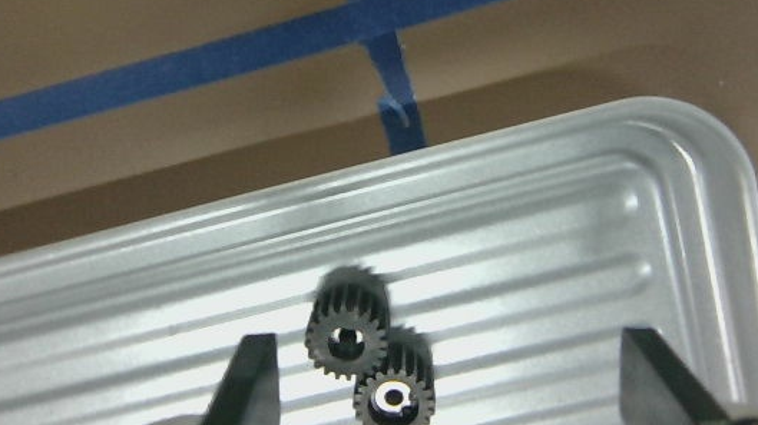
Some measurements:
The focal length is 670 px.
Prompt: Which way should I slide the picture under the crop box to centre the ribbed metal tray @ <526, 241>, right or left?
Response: left

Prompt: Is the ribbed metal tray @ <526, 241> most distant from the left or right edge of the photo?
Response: left

